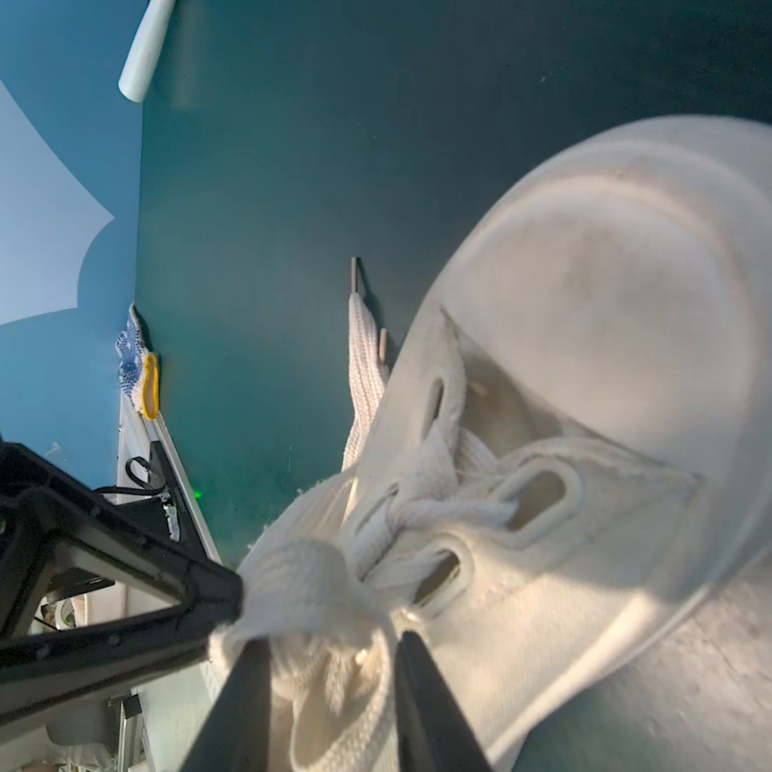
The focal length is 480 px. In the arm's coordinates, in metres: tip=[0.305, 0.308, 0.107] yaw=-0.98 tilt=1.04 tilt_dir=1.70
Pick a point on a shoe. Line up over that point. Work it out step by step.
Shoe: at (640, 383)
Where the gripper would land: (328, 655)
Gap right in the picture ≈ 0.035 m
Gap up in the picture ≈ 0.051 m
Picture right, in the arm's axes = (cos(yaw), sin(yaw)) = (cos(-0.98), sin(-0.98)) = (0.557, -0.830)
Picture up, in the arm's axes = (-sin(yaw), cos(yaw)) = (0.830, 0.557)
Move = gap right · picture right + gap up · picture up = 0.035 · (0.557, -0.830) + 0.051 · (0.830, 0.557) = (0.062, -0.001) m
New position = tip + move = (0.305, 0.308) + (0.062, -0.001) = (0.367, 0.307) m
Length of the move = √(0.062² + (-0.001)²) = 0.062 m
Lined up before the move (within 0.02 m)? 0.062 ≥ 0.02, so no
